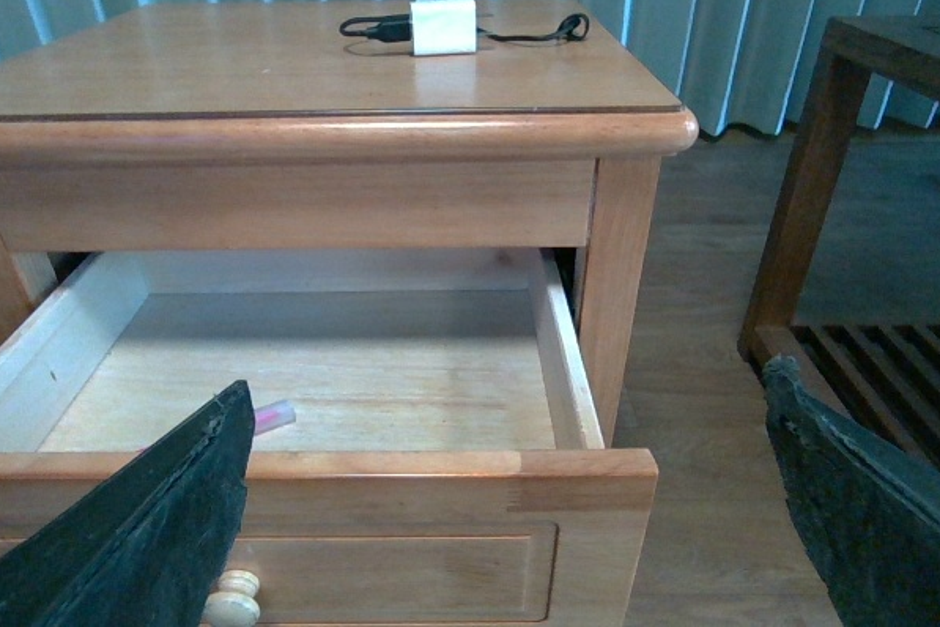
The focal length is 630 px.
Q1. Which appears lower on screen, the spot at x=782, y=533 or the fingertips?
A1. the spot at x=782, y=533

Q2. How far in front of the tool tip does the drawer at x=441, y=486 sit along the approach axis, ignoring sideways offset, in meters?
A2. 0.097 meters

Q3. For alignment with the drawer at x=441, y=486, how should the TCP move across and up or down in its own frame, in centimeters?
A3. 1.1 centimeters left, 13.7 centimeters down

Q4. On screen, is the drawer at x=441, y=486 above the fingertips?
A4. no

